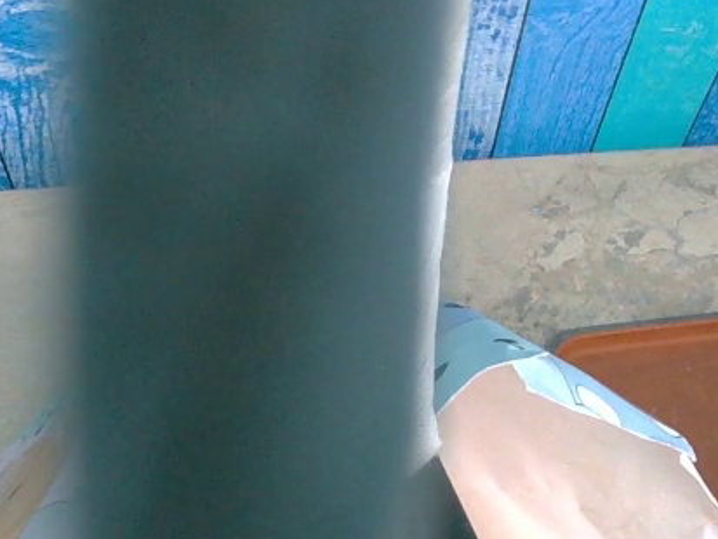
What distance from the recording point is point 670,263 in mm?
492

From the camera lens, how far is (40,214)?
48.1 cm

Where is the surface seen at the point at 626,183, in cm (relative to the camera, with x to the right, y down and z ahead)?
(22.1, -7.1, 54.7)

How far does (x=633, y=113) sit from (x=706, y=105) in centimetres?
7.1

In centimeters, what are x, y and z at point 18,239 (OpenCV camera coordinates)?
(-22.9, -2.1, 46.5)

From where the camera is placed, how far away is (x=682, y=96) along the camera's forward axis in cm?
56.5

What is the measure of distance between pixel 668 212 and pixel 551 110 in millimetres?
125

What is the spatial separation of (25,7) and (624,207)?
0.446 m

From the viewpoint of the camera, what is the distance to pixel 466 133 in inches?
21.85

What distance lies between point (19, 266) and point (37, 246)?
0.76 inches

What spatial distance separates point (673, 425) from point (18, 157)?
1.567 ft

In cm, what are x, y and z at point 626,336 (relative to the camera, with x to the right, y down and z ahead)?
(17.4, 4.3, 43.4)

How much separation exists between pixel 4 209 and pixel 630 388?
0.436 metres

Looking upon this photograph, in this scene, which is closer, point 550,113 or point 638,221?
point 638,221

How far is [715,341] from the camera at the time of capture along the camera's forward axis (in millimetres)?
442

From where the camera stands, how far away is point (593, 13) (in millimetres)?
492

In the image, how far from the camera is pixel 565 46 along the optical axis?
50.9cm

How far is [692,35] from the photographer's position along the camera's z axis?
0.522m

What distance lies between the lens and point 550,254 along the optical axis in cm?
48.9
